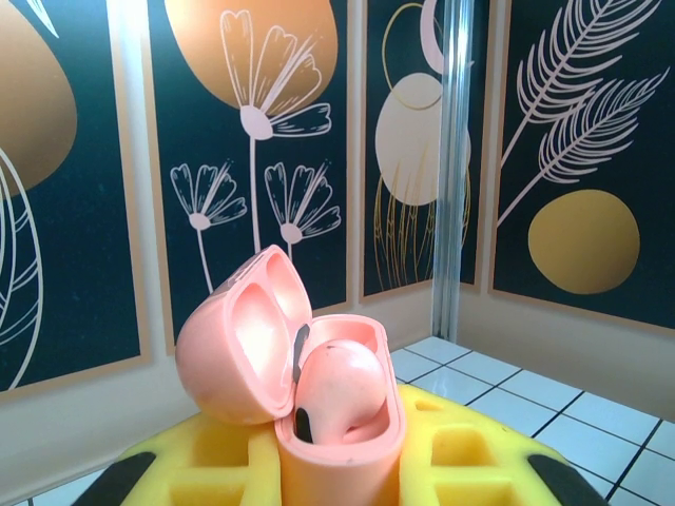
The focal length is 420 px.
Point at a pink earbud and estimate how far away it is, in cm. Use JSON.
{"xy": [341, 394], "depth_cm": 6.6}
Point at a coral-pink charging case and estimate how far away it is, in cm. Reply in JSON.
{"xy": [245, 371], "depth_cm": 6.1}
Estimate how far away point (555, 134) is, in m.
0.717
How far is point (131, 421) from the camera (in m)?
0.533
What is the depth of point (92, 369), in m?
0.496
